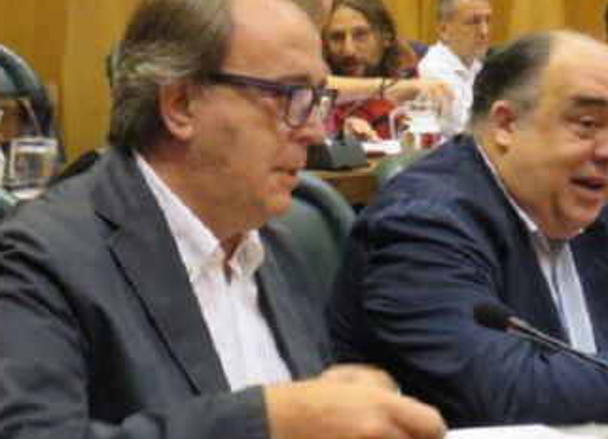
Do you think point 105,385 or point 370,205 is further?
point 370,205

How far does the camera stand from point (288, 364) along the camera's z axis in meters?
1.59

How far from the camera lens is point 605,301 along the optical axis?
209cm

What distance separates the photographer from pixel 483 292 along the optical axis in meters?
1.82

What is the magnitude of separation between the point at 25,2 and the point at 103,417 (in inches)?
150

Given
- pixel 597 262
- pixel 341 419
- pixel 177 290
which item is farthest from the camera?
pixel 597 262

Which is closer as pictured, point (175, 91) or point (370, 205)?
point (175, 91)

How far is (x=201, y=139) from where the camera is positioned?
1.50 m

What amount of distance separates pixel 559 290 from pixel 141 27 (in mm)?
763

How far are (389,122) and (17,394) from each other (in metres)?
3.46

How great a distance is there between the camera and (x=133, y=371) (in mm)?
1365

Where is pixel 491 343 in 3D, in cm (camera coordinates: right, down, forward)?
(22, 15, 177)

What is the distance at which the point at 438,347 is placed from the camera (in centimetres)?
179

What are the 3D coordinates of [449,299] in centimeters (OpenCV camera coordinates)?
(17, 10, 181)

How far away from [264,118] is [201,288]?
0.19 meters

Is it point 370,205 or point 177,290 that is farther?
point 370,205

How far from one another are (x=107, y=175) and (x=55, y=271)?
171 millimetres

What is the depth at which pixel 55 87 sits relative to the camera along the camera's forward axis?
5.19m

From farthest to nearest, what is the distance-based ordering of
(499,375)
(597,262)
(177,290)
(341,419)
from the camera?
1. (597,262)
2. (499,375)
3. (177,290)
4. (341,419)

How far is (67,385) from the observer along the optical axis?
129 centimetres

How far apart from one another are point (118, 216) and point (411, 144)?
2604mm

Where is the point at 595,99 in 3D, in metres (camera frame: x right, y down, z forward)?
(0.38, -0.16, 2.00)

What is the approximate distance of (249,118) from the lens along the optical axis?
1.51m
